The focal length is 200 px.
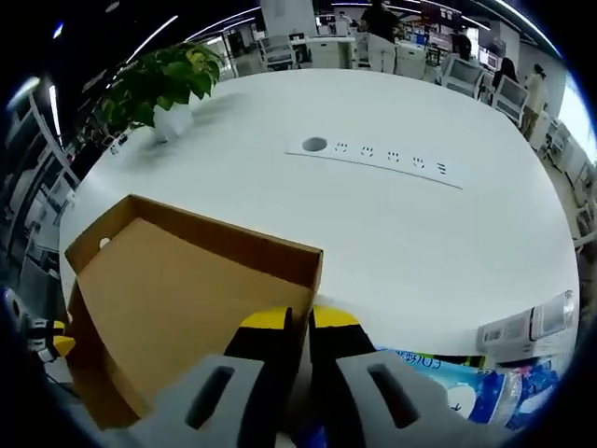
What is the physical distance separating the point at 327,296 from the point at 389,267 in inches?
2.75

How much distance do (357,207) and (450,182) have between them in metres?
0.162

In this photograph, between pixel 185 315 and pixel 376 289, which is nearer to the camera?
pixel 185 315

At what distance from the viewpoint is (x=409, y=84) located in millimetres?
467

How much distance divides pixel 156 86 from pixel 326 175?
1.541 ft

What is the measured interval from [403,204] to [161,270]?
291mm

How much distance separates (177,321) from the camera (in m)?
0.132

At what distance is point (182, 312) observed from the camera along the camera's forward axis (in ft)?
0.454

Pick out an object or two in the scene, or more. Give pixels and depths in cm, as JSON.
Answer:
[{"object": "lid", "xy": [177, 299], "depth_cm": 14.7}]

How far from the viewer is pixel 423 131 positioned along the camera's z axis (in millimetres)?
304

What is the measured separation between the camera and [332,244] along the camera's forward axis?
0.209 meters

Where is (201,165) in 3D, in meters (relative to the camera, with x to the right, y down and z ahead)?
(-0.190, -0.107, 0.340)

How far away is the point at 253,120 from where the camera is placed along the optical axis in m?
0.405

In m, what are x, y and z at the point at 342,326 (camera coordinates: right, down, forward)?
(0.021, 0.051, 0.084)

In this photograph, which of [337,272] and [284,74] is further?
[284,74]

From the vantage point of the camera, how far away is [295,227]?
0.750ft

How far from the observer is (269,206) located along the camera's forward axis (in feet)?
0.825

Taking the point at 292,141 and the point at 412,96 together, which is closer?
the point at 292,141
